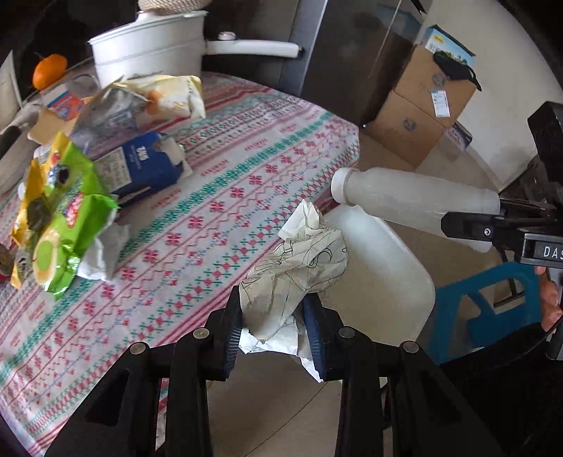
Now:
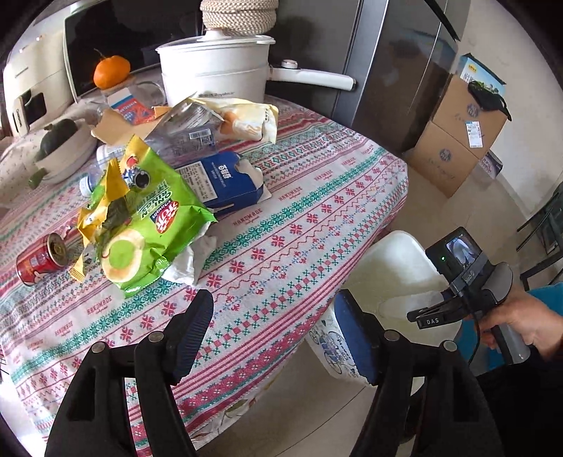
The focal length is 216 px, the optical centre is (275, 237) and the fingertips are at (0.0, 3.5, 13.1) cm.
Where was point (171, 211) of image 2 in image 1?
[78, 203]
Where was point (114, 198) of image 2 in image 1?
[33, 199]
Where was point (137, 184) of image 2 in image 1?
[60, 180]
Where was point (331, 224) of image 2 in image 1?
[259, 197]
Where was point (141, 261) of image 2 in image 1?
[57, 260]
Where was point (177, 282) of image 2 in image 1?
[93, 279]
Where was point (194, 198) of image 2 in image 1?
[101, 186]
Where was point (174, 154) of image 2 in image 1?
[97, 144]
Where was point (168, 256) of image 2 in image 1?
[78, 252]
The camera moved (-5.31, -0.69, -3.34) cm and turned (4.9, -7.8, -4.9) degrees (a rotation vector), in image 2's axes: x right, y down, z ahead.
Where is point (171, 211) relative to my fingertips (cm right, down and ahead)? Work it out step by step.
Same point in image 1: (78, 203)
Lens distortion: too large to triangulate
Depth ≈ 18.5 cm
Right of the camera ≈ -9.7 cm
Down from the camera ≈ -2.5 cm
From the fingertips = (right, down, depth) − fingertips = (-9.7, -2.5, 18.5) − (0.0, 3.5, 13.1) = (-9.7, -6.0, 5.4) cm
Is that point where the fingertips would close? no
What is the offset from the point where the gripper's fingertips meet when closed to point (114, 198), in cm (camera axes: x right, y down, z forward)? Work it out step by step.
Same point in image 1: (33, 199)
Lens distortion: too large to triangulate
Depth ≈ 16.4 cm
Right of the camera ≈ -15.6 cm
Down from the camera ≈ -3.8 cm
From the fingertips = (right, down, depth) − fingertips = (-15.6, -3.8, 16.4) − (0.0, 3.5, 13.1) = (-15.6, -7.3, 3.3) cm
Is that point where the fingertips would close? no
